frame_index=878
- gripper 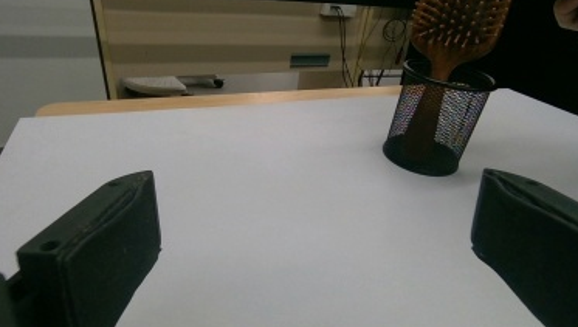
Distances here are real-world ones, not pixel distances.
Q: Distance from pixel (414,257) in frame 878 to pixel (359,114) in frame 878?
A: About 270 mm apart.
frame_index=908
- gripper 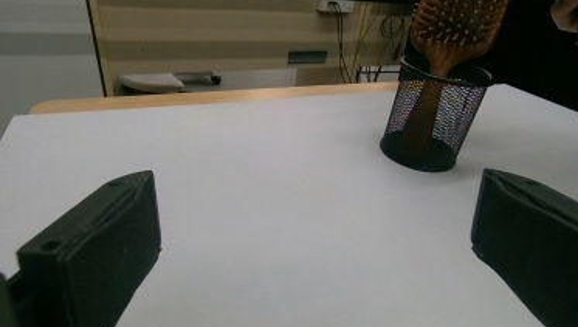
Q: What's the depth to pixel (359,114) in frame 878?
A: Its depth is about 479 mm.
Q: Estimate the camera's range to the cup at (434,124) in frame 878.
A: About 328 mm.
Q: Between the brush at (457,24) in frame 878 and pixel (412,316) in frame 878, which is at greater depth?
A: The brush at (457,24) in frame 878 is deeper.
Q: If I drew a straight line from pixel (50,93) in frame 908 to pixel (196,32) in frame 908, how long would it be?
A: ~592 mm
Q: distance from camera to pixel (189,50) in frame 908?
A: About 1387 mm.
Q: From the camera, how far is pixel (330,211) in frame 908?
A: Its depth is about 279 mm.
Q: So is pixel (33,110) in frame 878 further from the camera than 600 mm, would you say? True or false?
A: true
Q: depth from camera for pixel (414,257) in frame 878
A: Looks like 248 mm.
